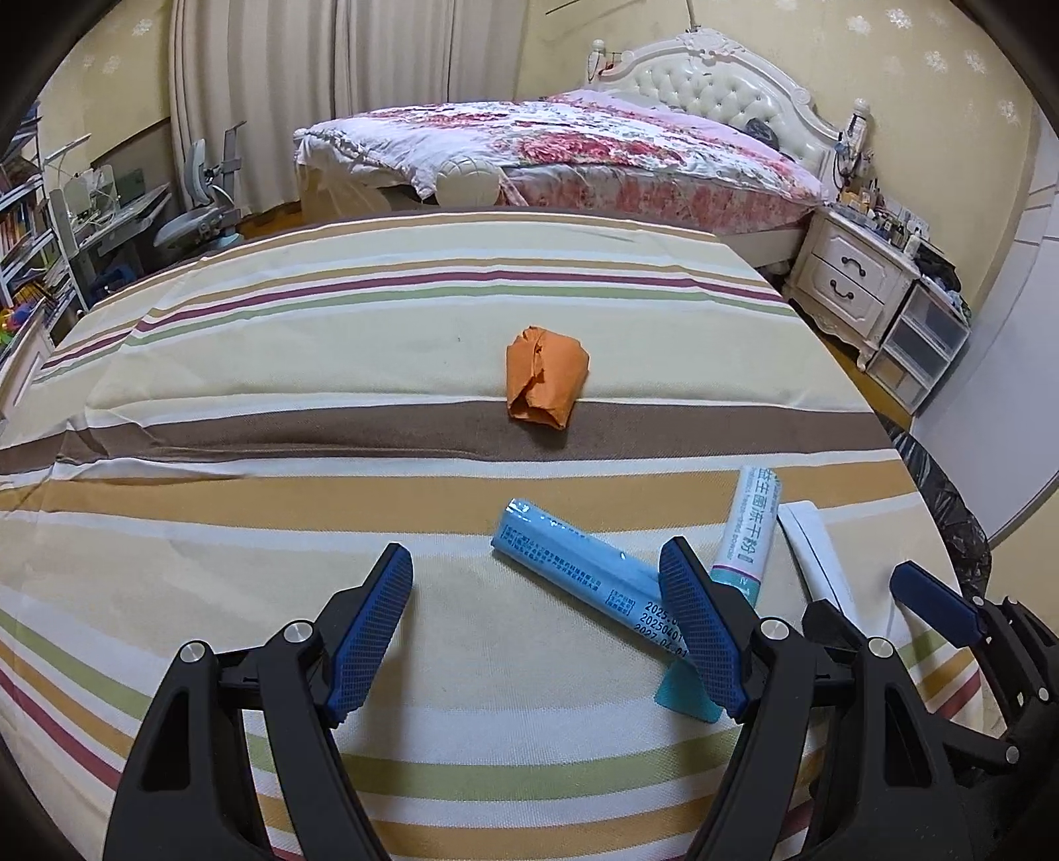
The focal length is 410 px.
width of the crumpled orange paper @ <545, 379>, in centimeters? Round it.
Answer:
3
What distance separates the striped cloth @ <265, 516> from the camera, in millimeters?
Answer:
127
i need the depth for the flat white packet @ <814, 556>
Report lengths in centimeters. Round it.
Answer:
13
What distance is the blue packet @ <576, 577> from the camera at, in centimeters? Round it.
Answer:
12
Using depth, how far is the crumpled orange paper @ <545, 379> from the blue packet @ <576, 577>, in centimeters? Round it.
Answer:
8
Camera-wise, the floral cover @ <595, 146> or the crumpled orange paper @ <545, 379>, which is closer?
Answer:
crumpled orange paper
